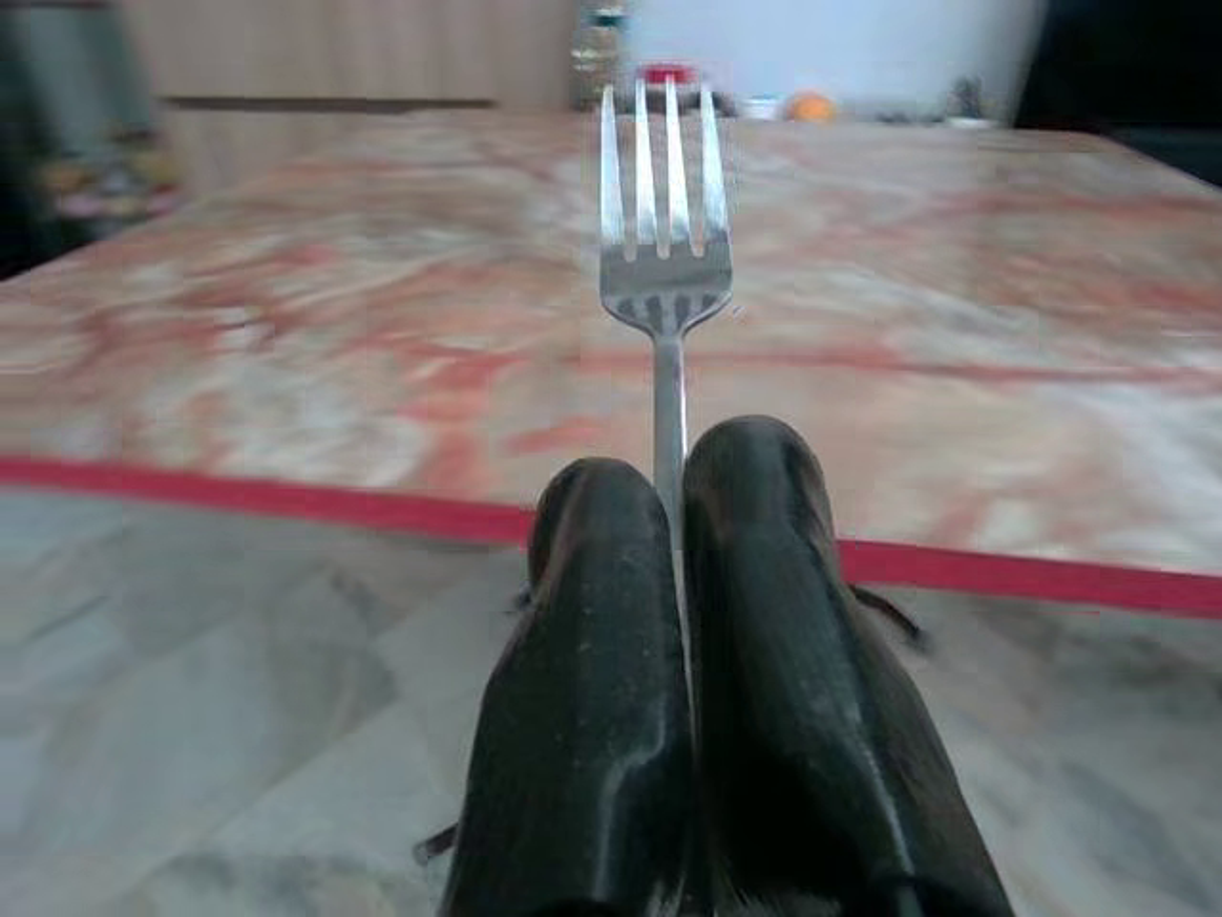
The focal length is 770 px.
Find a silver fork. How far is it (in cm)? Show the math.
Pixel: (659, 291)
Opposite edges: (611, 315), (715, 315)
Size in pixels = 715 - 611 = 104 px
True size ~ 1.9 cm
Distance = focal length * true size / size in pixels = 770 * 1.9 / 104 = 14.1 cm
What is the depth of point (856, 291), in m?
0.478
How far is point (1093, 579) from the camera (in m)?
0.265
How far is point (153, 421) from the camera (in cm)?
34.1
